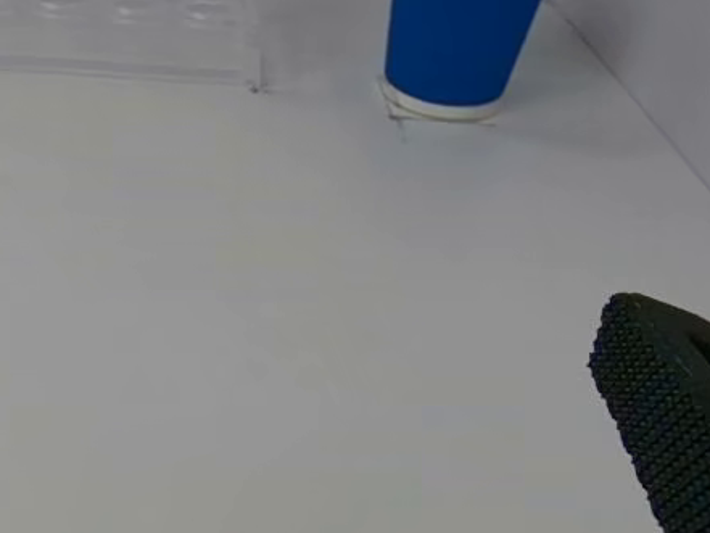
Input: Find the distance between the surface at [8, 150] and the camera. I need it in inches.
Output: about 17.3 inches
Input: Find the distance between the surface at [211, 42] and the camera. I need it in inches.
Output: about 21.5 inches
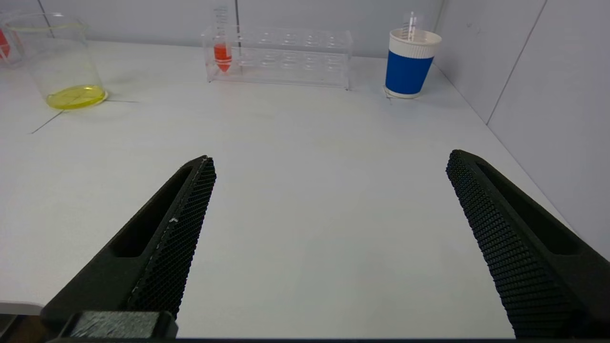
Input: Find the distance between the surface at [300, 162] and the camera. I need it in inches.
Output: about 14.0 inches
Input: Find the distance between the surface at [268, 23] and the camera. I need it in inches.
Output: about 25.0 inches
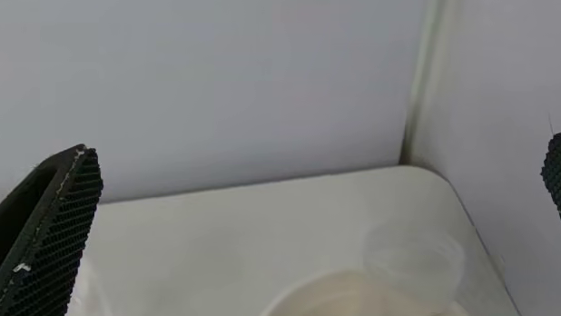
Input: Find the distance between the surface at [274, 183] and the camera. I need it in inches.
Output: about 14.3 inches
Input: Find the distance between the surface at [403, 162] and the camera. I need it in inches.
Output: about 15.8 inches
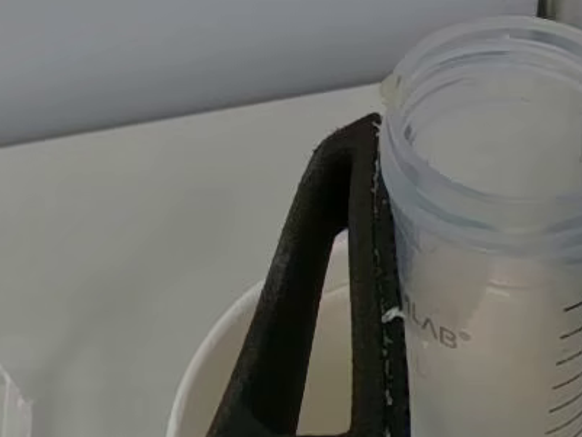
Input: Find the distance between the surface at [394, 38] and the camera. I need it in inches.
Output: about 13.2 inches
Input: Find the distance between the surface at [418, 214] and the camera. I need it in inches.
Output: about 4.2 inches
